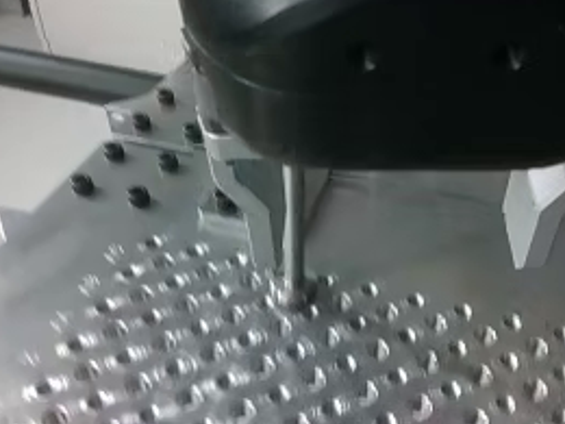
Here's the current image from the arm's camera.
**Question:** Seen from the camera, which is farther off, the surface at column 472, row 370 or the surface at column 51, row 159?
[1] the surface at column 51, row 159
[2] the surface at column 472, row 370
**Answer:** 1

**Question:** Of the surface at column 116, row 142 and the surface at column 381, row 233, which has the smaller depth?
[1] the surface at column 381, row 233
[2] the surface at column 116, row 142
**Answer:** 1

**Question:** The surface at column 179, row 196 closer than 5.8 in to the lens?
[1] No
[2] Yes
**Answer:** 1

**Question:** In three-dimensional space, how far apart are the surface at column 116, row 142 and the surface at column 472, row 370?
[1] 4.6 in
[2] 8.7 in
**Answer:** 2

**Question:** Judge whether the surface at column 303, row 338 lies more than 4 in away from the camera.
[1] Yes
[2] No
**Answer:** 1

